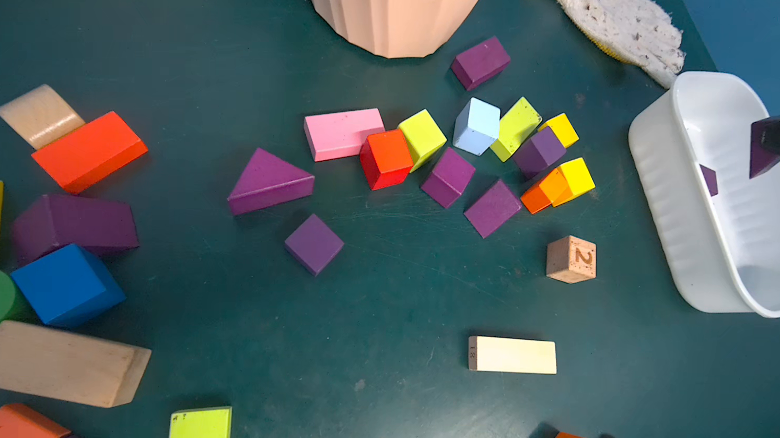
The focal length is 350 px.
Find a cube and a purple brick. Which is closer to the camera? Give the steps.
Cube: pixel (69, 287), depth: about 18.2 cm
Purple brick: pixel (498, 204), depth: about 29.9 cm
Compare the depths: 18.2 < 29.9
Answer: cube
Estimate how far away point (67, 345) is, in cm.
17.7
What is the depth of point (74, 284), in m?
0.18
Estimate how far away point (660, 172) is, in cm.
36.6
